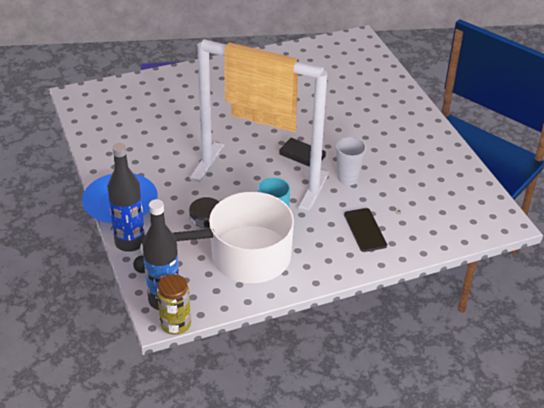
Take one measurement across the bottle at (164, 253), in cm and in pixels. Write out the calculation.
True size ≈ 7.2 cm
Opposite edges: (144, 256), (177, 252)
Size in pixels = √((177 − 144)² + (256 − 252)²) = 33 px
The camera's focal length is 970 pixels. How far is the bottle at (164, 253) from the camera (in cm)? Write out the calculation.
Depth = focal length × true size ÷ size in pixels = 970 × 7.2 ÷ 33 = 211.6 cm
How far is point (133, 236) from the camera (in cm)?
233.5
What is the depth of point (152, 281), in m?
2.169
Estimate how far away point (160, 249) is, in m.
2.099
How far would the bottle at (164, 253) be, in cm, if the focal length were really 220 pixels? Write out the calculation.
Depth = focal length × true size ÷ size in pixels = 220 × 7.2 ÷ 33 = 48.0 cm
